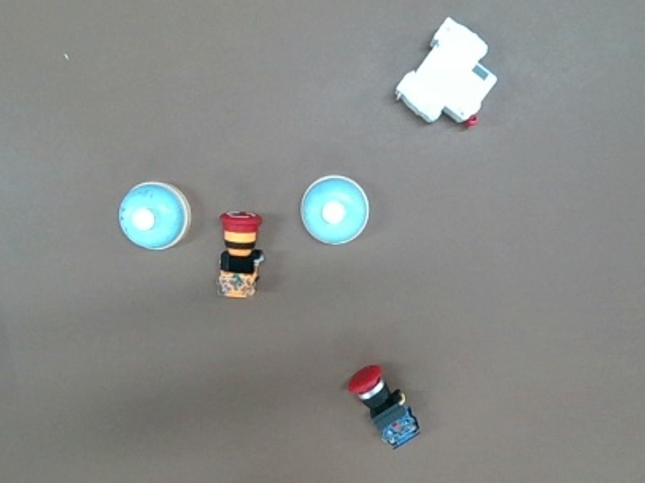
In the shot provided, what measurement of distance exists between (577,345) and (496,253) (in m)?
0.12

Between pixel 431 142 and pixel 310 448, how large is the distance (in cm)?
32.9

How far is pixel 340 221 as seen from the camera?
0.55 meters

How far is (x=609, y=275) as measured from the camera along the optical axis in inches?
22.83

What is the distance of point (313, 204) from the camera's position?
55.8cm

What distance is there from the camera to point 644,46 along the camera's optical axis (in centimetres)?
55.4

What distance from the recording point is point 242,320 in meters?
0.61

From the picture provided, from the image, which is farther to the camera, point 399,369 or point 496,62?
point 399,369

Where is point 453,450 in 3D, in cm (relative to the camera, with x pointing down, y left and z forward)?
(21.4, -13.5, 61.0)

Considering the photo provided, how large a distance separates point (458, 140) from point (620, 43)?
16.6 centimetres

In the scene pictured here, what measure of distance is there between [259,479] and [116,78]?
16.49 inches

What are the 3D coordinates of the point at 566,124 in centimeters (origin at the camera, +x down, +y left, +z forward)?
(-10.7, -22.5, 56.7)

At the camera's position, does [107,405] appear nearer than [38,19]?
No

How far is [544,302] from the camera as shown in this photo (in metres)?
0.59

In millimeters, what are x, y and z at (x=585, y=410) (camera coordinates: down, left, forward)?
(170, -265, 597)

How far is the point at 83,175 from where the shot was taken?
23.70 inches

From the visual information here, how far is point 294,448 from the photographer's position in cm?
62.1

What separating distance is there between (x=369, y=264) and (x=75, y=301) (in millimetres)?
294

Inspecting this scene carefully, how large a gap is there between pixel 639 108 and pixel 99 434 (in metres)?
0.62

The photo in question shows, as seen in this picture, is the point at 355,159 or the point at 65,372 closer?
the point at 355,159

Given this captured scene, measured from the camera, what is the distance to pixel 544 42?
1.838 ft
